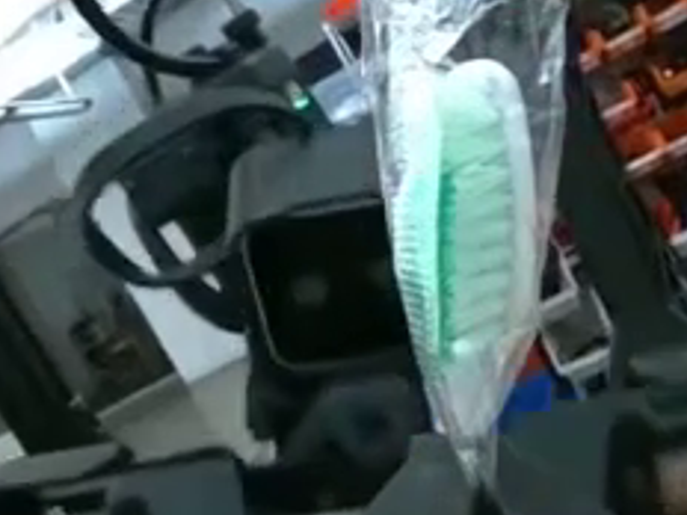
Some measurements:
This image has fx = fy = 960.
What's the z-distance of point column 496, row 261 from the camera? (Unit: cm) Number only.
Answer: 9.9
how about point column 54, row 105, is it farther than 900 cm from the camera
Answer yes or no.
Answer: no
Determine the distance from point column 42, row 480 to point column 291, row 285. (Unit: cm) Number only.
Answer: 7.4
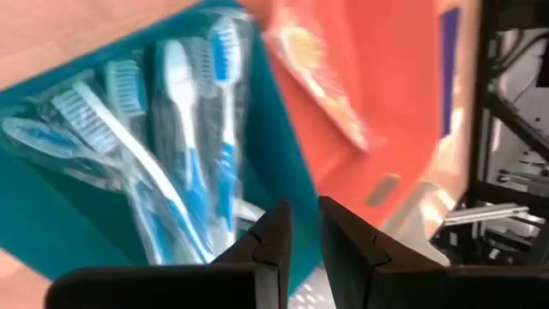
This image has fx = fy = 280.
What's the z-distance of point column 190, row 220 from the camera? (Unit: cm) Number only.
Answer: 15.1
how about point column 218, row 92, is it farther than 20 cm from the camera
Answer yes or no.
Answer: no
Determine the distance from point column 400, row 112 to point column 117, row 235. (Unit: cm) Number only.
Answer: 25.8
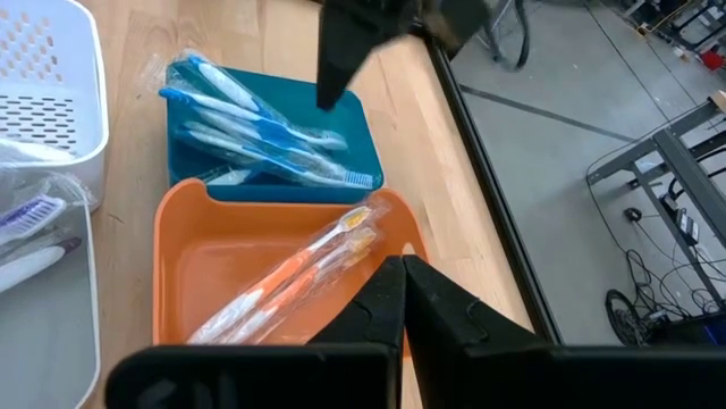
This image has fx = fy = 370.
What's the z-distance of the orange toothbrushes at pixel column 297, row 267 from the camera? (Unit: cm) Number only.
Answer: 29.8
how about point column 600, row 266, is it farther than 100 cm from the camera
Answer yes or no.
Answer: yes
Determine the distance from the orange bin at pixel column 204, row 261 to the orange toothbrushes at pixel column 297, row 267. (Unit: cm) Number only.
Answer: 8.0
